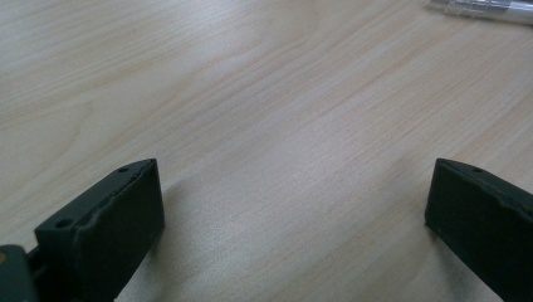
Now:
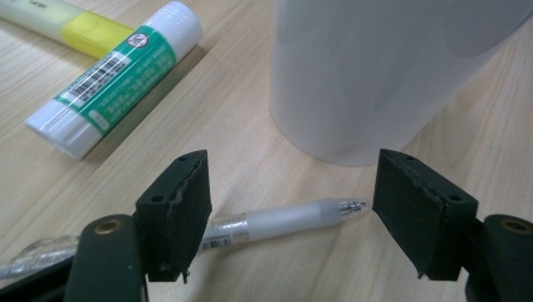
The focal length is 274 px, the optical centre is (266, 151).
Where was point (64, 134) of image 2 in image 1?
out of view
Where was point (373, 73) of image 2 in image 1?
out of view
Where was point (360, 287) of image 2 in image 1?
out of view
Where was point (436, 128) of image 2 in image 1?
out of view
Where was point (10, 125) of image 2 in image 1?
out of view
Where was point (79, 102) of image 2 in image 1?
out of view
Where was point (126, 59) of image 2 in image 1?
out of view
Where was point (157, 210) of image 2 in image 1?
on the gripper
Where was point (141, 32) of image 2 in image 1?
out of view
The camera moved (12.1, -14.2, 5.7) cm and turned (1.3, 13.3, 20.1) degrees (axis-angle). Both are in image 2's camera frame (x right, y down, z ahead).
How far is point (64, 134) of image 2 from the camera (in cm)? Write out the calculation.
Match in image 1: out of view, so can't triangulate
Depth by eye ≈ 11.3 cm
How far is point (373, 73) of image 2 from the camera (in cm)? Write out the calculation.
Match in image 1: out of view, so can't triangulate
Depth by eye ≈ 8.4 cm
